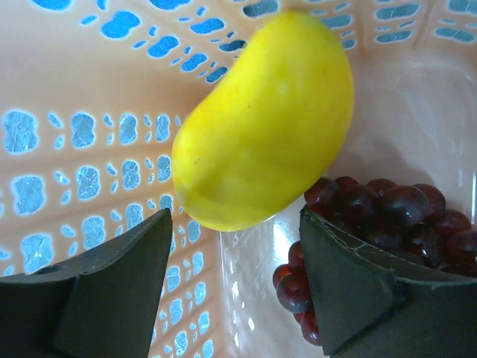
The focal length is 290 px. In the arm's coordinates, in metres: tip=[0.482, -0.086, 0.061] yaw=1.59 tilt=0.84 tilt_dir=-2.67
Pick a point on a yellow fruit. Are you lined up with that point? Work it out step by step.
Yellow fruit: pixel (267, 132)
Going straight down, the gripper lands at: (234, 212)
Error right in the picture ≈ 0.026 m
Error up in the picture ≈ 0.041 m
Picture right, in the arm's axes = (cos(yaw), sin(yaw)) = (cos(1.59), sin(1.59)) = (-0.019, 1.000)
Picture up, in the arm's axes = (-sin(yaw), cos(yaw)) = (-1.000, -0.019)
Move = error right · picture right + error up · picture up = 0.026 · (-0.019, 1.000) + 0.041 · (-1.000, -0.019) = (-0.041, 0.025) m
New position = tip + move = (0.482, -0.086) + (-0.041, 0.025) = (0.441, -0.061) m
Distance to move = √((-0.041)² + 0.025²) = 0.048 m
Lined up (within 0.02 m)? 0.048 ≥ 0.02, so no
